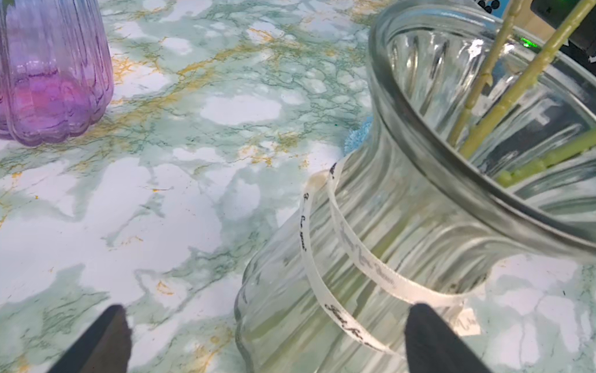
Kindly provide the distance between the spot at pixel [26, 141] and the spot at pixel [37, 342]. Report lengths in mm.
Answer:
136 mm
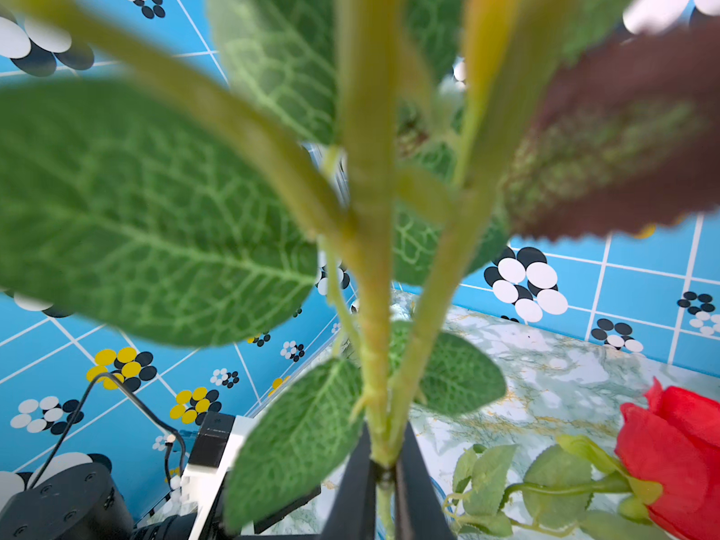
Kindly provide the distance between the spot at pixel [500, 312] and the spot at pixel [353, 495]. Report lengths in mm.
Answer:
682 mm
